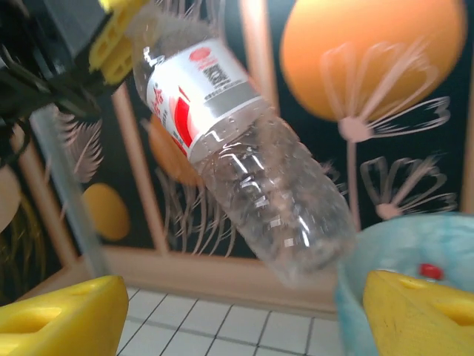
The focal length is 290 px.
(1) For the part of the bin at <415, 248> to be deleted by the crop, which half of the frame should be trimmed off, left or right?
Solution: right
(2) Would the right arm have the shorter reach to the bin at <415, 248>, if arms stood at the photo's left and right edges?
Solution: yes
